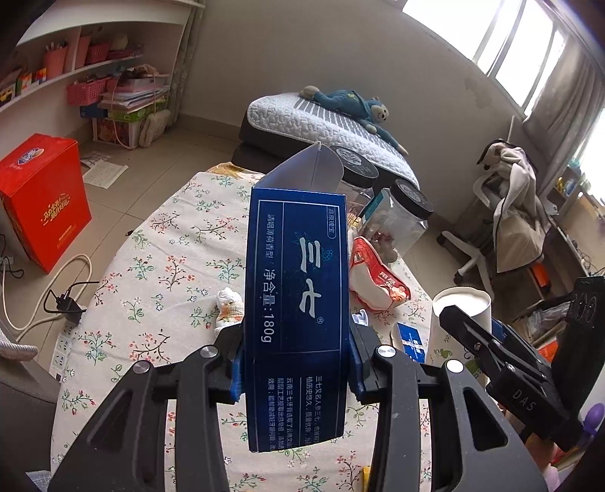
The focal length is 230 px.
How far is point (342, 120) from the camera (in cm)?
71.6
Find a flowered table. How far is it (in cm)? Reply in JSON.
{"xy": [170, 246], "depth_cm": 31.6}
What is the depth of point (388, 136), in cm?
75.4
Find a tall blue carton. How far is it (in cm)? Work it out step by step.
Location: (297, 302)
Opposite edges: (243, 319), (348, 324)
Apparent span = √((348 - 243)² + (324 - 319)²) = 105 px
Real span ≈ 4.0 cm
Depth = focal length · real span / apparent span = 230 · 4.0 / 105 = 8.8 cm
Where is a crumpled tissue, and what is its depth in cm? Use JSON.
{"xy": [228, 307], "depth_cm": 25.7}
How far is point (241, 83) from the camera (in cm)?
94.5
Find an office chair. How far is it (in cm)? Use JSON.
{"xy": [484, 265], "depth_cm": 109.0}
